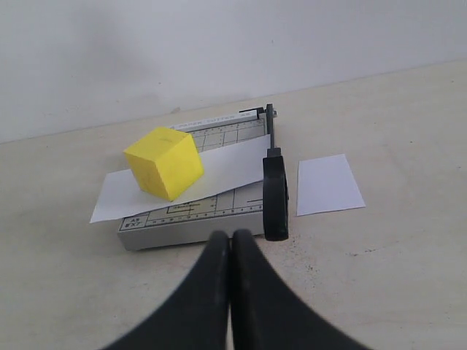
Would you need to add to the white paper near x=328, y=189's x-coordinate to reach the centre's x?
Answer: No.
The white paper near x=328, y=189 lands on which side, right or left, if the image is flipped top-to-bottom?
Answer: Right.
